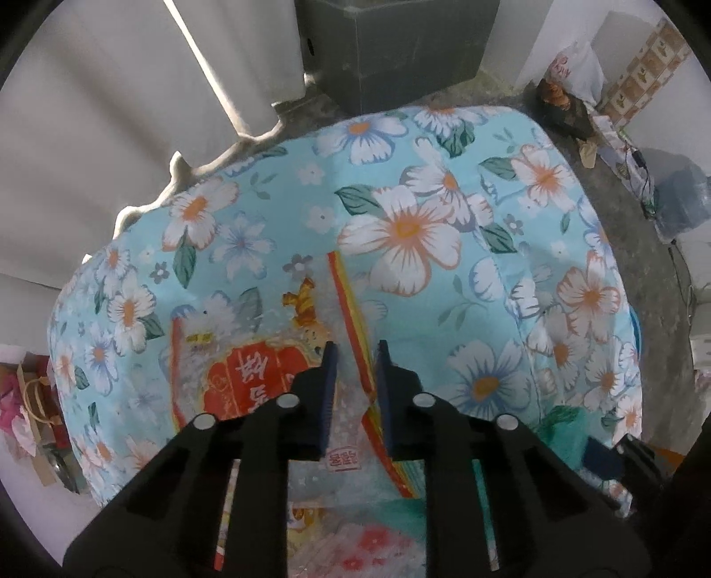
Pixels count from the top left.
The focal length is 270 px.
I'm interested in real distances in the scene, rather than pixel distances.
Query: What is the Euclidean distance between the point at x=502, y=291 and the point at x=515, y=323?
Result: 0.02 m.
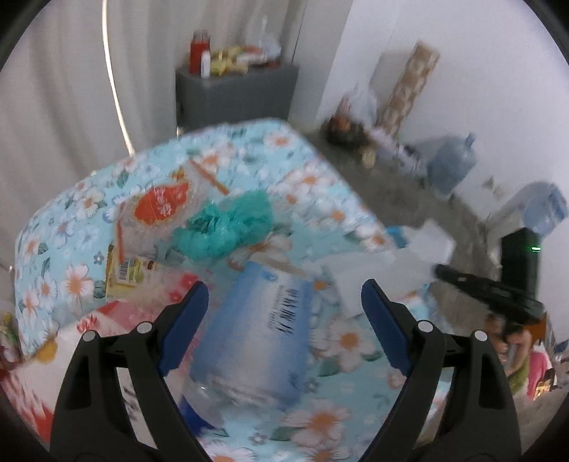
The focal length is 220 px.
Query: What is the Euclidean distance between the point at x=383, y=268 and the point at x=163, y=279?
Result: 0.26 m.
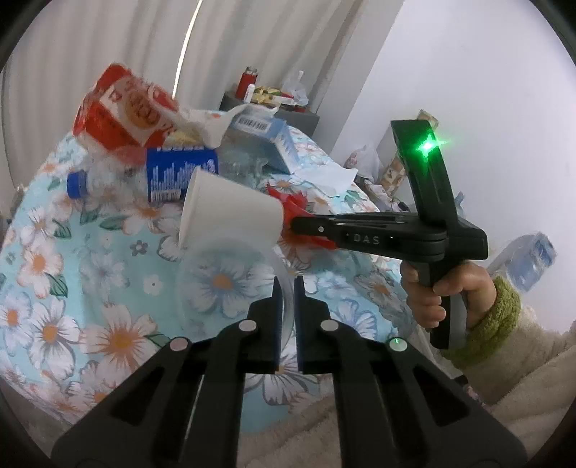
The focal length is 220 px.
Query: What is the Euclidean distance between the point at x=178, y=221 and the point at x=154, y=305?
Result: 0.09 m.
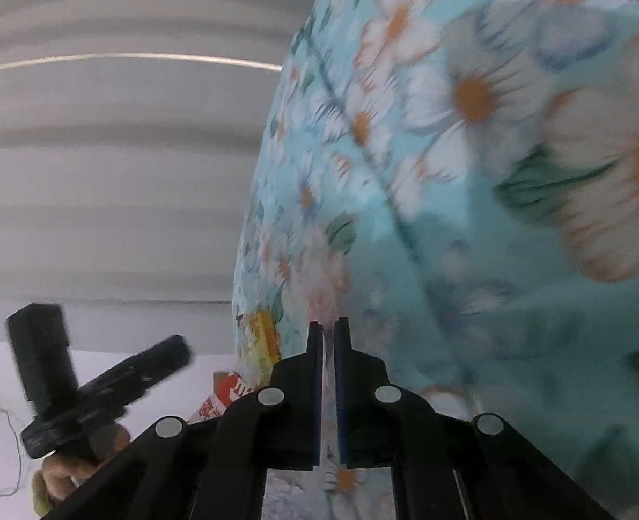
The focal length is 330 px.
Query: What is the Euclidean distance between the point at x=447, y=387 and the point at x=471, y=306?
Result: 0.03 m.
